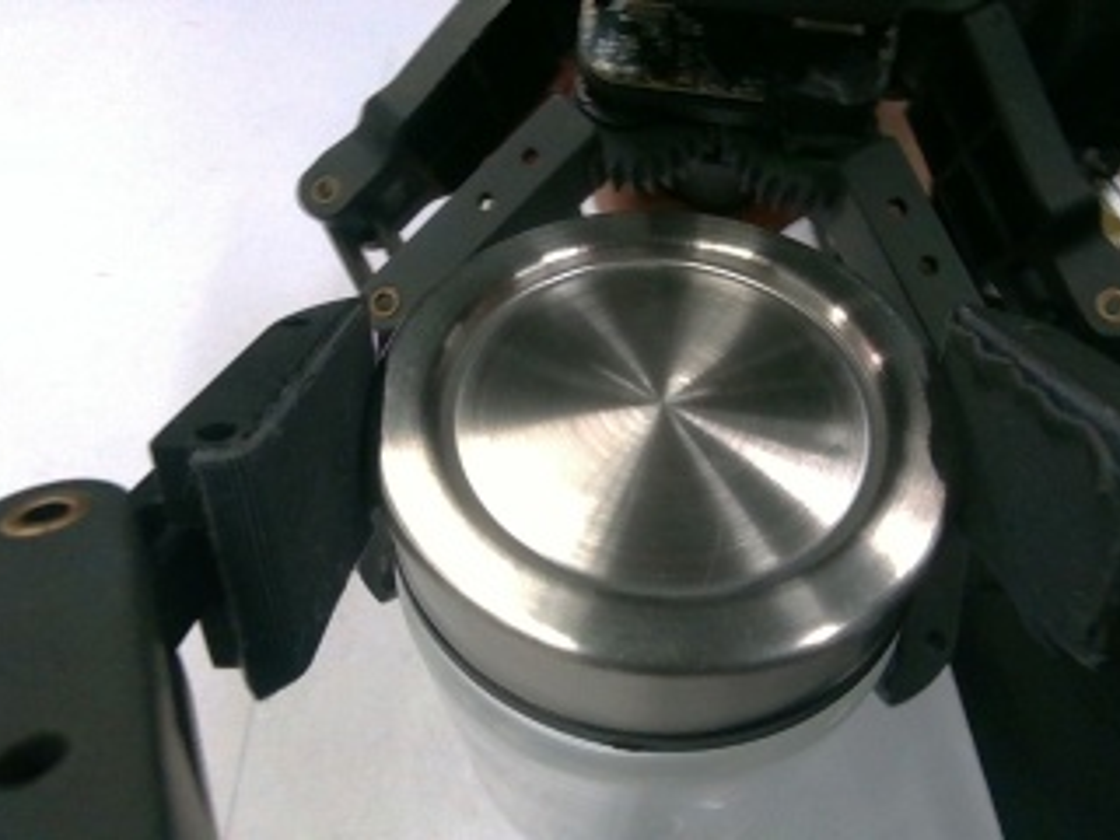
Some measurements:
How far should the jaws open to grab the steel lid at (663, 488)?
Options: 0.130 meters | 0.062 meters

0.062 meters

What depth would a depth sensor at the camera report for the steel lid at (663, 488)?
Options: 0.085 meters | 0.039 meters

0.085 meters

